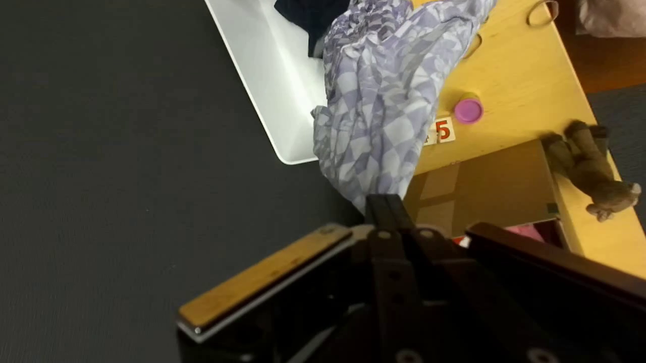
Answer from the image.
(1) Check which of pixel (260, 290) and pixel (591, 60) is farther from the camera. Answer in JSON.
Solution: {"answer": "pixel (591, 60)"}
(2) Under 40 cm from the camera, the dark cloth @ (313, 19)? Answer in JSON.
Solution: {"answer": false}
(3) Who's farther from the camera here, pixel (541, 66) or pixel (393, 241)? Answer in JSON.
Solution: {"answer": "pixel (541, 66)"}
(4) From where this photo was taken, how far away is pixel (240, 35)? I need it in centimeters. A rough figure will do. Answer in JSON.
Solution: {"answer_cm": 70}
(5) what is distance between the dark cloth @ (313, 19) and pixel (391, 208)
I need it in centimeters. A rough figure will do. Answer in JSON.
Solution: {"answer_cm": 63}
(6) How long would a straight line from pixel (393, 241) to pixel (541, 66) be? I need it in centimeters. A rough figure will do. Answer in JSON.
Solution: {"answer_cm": 68}
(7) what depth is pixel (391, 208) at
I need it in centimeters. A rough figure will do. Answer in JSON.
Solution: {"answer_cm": 15}
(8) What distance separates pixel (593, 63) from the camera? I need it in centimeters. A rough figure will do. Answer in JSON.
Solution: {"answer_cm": 71}
